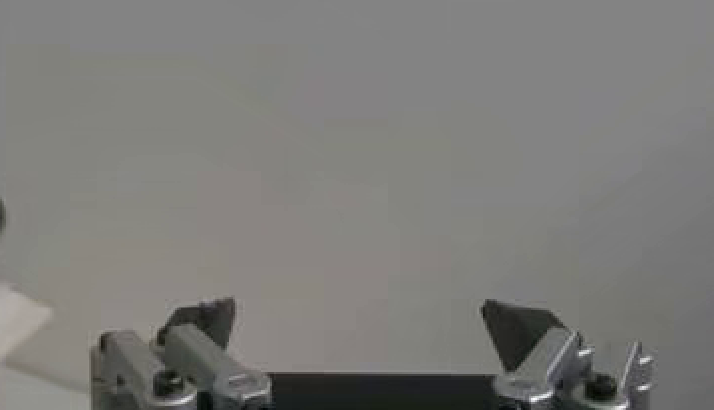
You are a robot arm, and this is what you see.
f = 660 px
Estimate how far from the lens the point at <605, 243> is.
61.0 centimeters
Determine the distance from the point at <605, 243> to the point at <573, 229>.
3.2 centimeters
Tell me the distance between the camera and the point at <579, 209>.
60.2 centimeters
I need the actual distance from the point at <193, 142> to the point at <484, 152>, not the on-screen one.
25.9 centimeters
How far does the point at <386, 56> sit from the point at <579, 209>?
22.2 centimeters
